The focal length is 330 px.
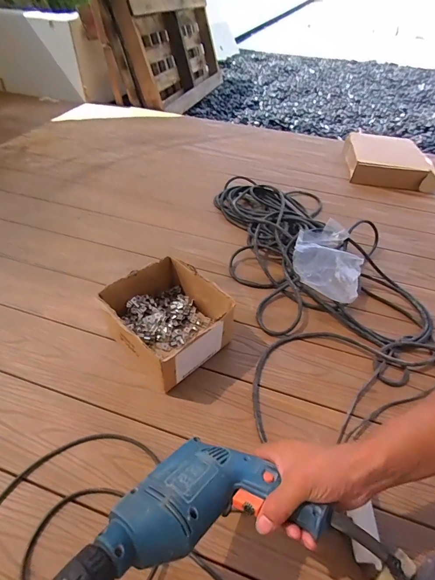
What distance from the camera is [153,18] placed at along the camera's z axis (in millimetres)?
1772

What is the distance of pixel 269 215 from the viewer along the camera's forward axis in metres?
0.96

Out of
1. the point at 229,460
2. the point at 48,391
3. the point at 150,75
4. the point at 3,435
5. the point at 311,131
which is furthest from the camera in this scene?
the point at 311,131

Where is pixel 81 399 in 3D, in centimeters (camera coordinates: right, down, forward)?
(-25.7, 20.7, 61.5)

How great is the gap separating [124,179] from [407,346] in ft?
3.36

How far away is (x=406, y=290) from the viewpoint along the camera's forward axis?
84.5 cm

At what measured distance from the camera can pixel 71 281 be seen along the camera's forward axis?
83.1 centimetres

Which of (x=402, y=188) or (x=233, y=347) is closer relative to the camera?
(x=233, y=347)

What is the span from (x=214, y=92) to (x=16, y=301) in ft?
6.66

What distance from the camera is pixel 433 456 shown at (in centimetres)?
34.0

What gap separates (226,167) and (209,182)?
12.9 cm

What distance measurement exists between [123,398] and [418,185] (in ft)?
4.08

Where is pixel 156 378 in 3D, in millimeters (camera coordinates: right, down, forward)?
(-119, 173, 640)

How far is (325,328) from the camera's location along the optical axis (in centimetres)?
74.8

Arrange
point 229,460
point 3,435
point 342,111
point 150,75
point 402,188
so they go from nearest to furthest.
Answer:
point 229,460 → point 3,435 → point 402,188 → point 150,75 → point 342,111

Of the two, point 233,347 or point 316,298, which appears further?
point 316,298

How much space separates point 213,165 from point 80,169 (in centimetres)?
51.3

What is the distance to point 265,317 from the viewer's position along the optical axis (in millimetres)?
769

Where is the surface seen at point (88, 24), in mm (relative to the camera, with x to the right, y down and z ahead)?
(-601, -1236, 1517)

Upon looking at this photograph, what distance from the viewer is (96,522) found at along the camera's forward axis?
0.48m

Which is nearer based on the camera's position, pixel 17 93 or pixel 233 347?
pixel 233 347

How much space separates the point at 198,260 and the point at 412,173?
2.889 feet

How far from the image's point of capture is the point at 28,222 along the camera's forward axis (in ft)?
3.29
